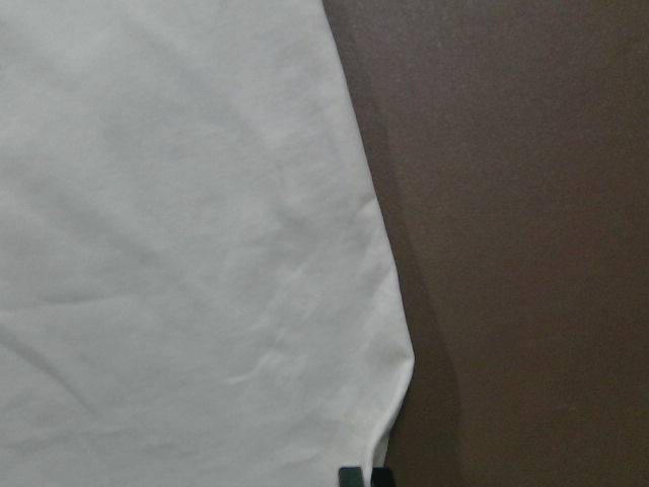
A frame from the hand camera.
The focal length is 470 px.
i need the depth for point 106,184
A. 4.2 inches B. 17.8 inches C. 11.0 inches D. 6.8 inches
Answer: D
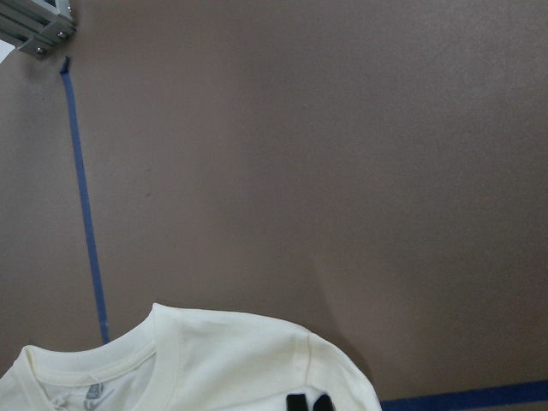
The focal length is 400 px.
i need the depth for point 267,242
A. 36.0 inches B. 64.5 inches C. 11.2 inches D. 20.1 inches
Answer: C
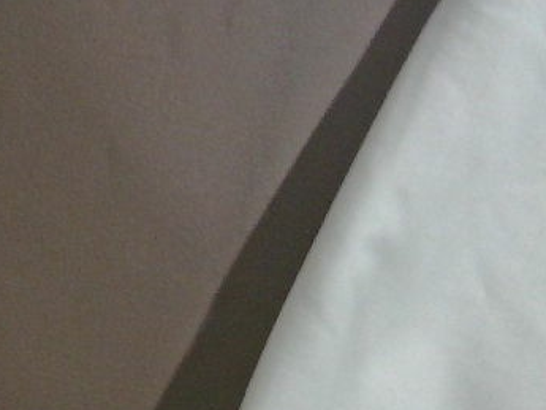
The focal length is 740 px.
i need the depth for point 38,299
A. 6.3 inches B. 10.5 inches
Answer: A
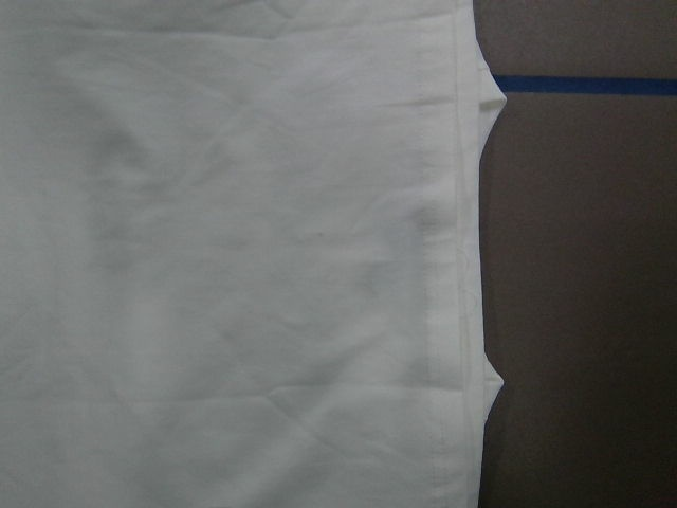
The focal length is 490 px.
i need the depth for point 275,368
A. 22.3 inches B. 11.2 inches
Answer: B
